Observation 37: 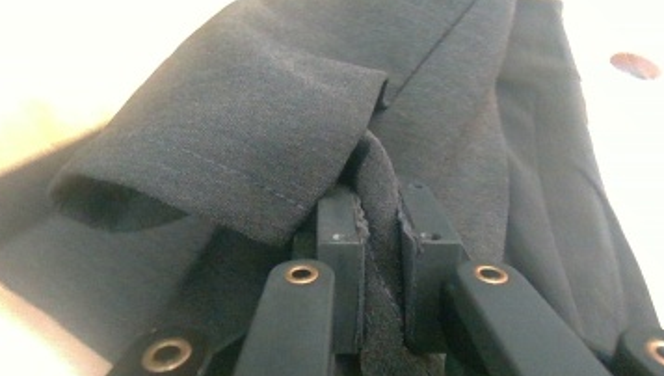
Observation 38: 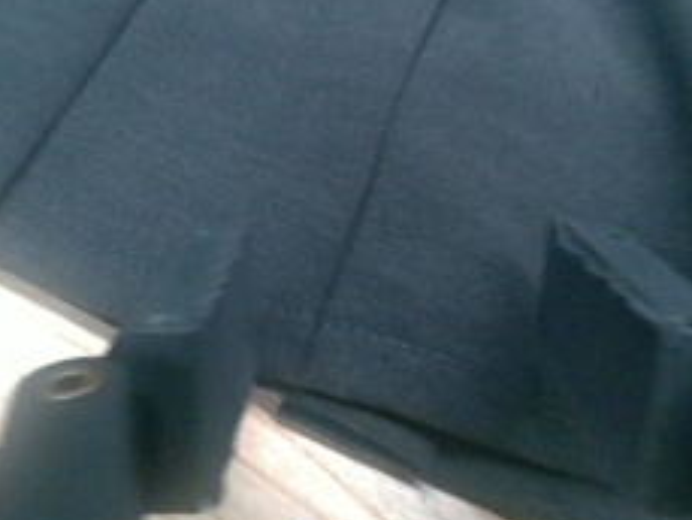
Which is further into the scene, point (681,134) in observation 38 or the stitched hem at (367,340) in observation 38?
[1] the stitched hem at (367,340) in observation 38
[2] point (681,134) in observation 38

2

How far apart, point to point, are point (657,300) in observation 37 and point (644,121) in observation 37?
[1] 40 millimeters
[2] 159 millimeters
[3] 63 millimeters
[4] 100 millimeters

2

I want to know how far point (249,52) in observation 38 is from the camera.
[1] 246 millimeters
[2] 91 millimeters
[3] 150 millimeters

3

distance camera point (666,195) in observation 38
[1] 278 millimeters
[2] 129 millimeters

2

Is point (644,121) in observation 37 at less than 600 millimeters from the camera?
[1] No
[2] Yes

2

